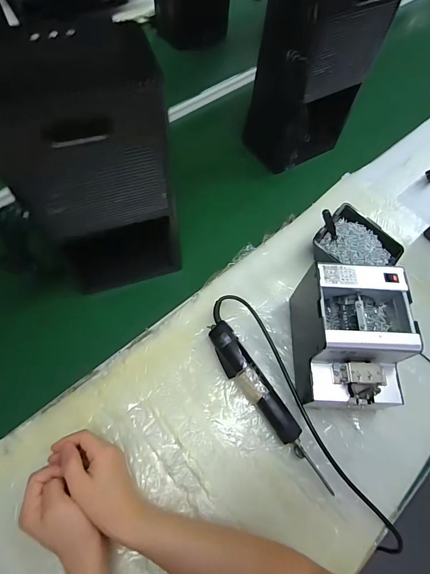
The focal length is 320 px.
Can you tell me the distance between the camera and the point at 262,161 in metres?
0.732

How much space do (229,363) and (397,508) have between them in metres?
0.303

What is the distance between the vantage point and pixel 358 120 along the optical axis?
2.731 ft

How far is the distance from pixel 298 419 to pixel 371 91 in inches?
35.33

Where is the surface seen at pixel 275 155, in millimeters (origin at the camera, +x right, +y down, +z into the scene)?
(125, -270, 668)

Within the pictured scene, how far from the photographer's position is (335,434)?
19.18 inches

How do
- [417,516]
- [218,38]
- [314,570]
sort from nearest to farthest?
[314,570] → [218,38] → [417,516]

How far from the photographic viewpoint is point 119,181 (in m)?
0.423

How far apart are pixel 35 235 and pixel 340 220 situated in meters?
0.520

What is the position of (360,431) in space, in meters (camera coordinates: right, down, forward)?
(0.221, 0.218, 0.492)

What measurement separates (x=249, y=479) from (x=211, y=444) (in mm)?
70

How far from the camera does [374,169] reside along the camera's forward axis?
0.747 m

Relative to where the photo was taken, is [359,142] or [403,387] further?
[359,142]

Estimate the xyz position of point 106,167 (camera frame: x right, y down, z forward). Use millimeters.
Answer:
(-138, -151, 410)

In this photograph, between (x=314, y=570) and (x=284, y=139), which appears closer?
(x=314, y=570)

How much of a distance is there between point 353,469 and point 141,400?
1.068ft

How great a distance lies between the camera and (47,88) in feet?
1.126

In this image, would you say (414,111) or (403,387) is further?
(414,111)

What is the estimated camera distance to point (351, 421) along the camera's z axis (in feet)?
1.632

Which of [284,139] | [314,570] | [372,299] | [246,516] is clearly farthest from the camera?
[284,139]

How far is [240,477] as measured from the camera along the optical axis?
1.505 feet

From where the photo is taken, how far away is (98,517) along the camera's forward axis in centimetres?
36.6

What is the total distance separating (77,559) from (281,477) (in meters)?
0.267
